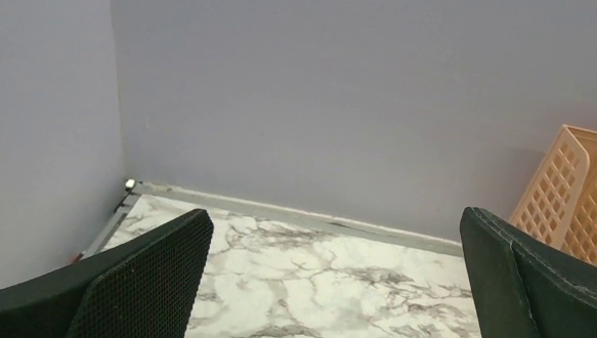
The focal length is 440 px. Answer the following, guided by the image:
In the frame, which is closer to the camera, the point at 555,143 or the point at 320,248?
the point at 555,143

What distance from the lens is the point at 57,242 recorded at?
603mm

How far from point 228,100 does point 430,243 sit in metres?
0.398

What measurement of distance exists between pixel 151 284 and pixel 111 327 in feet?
0.058

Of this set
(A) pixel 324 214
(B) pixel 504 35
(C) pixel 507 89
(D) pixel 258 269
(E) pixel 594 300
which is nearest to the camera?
(E) pixel 594 300

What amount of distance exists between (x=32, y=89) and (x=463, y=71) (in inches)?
19.73

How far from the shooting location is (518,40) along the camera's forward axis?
533 millimetres

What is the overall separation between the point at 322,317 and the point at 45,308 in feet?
1.773

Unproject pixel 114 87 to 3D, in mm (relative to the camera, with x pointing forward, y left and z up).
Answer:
(660, 257, 115)

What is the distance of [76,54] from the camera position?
0.553 metres

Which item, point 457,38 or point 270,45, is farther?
point 270,45

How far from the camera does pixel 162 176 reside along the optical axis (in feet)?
2.492

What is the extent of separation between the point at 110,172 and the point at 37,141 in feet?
0.633

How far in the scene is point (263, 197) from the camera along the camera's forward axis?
2.465 ft

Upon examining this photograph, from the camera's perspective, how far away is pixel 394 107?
2.022 feet

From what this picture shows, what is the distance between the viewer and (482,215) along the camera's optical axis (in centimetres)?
12.6

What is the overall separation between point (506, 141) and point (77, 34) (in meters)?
0.577

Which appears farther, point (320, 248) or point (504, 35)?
point (320, 248)

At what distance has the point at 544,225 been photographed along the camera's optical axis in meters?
0.555

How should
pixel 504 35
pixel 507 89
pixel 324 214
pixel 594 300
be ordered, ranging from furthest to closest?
1. pixel 324 214
2. pixel 507 89
3. pixel 504 35
4. pixel 594 300

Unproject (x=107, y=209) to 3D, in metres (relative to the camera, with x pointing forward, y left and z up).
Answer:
(0.724, 0.290, -0.062)

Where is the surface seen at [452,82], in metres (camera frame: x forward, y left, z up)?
(0.580, -0.210, 0.118)

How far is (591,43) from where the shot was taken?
518mm
